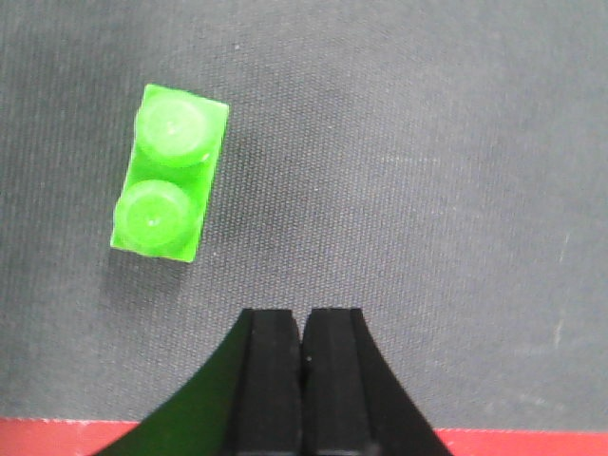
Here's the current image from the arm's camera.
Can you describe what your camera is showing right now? I'm looking down at a dark grey, fabric-like surface with a small bright green toy brick lying toward the upper left. The dark tips of my gripper reach in from the bottom of the view. A red strip runs along the bottom edge.
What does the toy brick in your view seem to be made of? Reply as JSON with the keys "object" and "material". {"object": "toy brick", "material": "plastic"}
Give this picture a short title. Green Brick on Grey Cloth
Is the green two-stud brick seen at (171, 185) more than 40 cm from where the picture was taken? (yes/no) no
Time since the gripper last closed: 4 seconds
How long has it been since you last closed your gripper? 4 seconds
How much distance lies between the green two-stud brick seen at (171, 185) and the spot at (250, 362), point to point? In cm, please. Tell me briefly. roughly 9.9 cm
